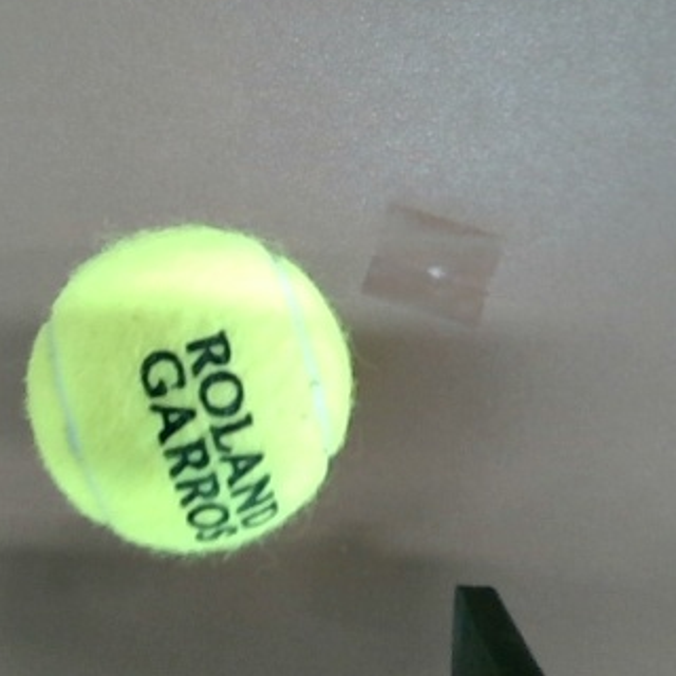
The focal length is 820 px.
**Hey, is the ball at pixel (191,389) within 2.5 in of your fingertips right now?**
Yes

